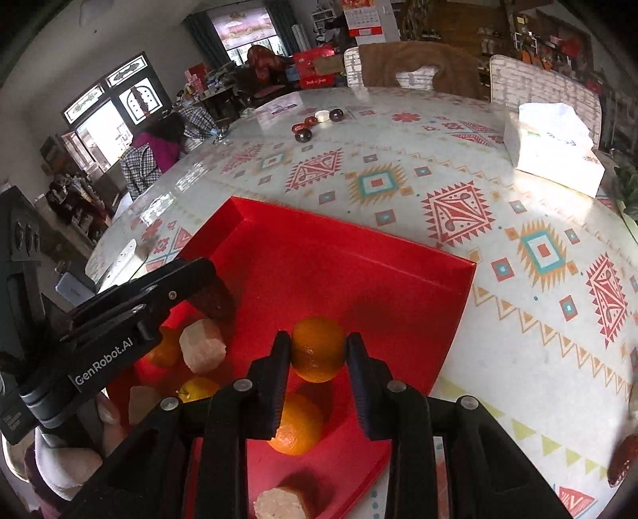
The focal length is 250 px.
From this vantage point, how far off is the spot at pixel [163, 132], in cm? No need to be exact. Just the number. 74
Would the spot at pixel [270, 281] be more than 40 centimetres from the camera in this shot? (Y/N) N
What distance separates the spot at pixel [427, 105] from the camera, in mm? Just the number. 353
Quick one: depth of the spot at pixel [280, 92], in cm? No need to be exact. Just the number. 251
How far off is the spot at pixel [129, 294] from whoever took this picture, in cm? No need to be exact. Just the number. 14
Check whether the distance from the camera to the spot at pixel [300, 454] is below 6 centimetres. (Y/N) N
